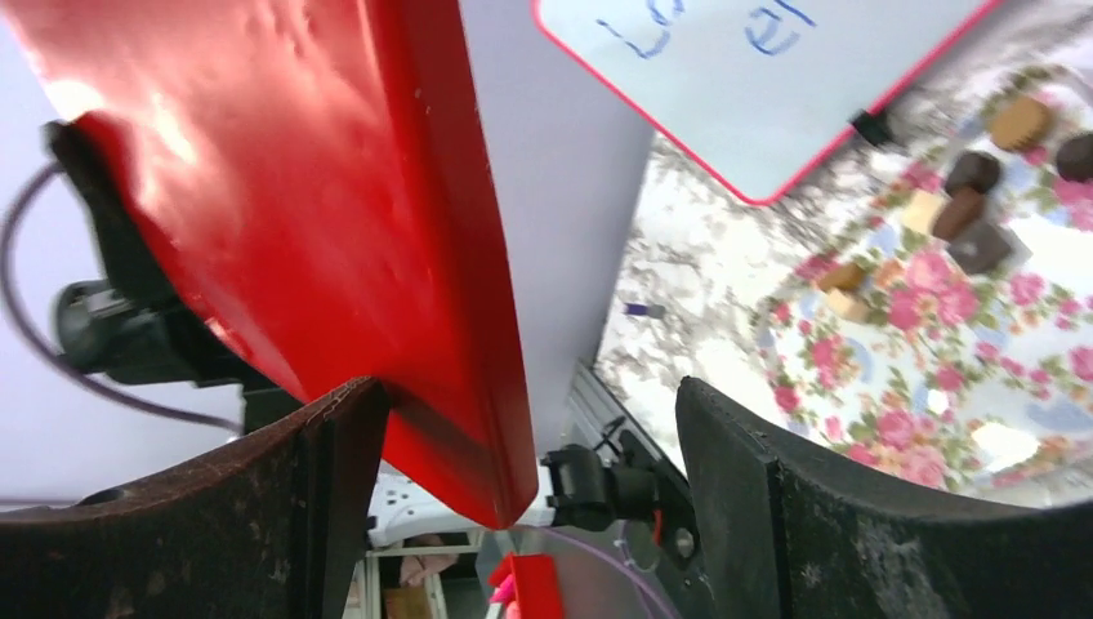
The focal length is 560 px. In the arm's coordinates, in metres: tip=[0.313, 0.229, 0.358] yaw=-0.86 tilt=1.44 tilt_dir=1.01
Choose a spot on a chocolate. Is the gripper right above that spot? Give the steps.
Chocolate: at (977, 168)
Where the gripper would land: (530, 383)
Offset right in the picture ≈ -0.032 m, ignoring height (the point only appears right of the landing spot because of the viewpoint)
Offset up in the picture ≈ 0.179 m
Picture right, in the arm's axes = (cos(yaw), sin(yaw)) = (cos(-0.86), sin(-0.86)) = (0.652, -0.758)
Picture up, in the arm's axes = (-sin(yaw), cos(yaw)) = (0.758, 0.652)
Move = offset right * picture right + offset up * picture up = -0.032 * (0.652, -0.758) + 0.179 * (0.758, 0.652) = (0.115, 0.141) m
Target = tip + move = (0.313, 0.229) + (0.115, 0.141) = (0.428, 0.370) m
Length of the move = sqrt(0.115^2 + 0.141^2) = 0.182 m
Lined up (within 0.02 m)? 0.182 >= 0.02, so no
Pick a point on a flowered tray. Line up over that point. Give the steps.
Flowered tray: at (942, 390)
Where the gripper would land: (530, 383)
Offset right in the picture ≈ -0.104 m, ignoring height (the point only appears right of the landing spot because of the viewpoint)
Offset up in the picture ≈ 0.051 m
Picture right, in the arm's axes = (cos(yaw), sin(yaw)) = (cos(-0.86), sin(-0.86)) = (0.652, -0.758)
Picture up, in the arm's axes = (-sin(yaw), cos(yaw)) = (0.758, 0.652)
Move = offset right * picture right + offset up * picture up = -0.104 * (0.652, -0.758) + 0.051 * (0.758, 0.652) = (-0.029, 0.112) m
Target = tip + move = (0.313, 0.229) + (-0.029, 0.112) = (0.284, 0.341) m
Length of the move = sqrt((-0.029)^2 + 0.112^2) = 0.116 m
Lined up before moving (within 0.02 m)? 0.116 >= 0.02, so no
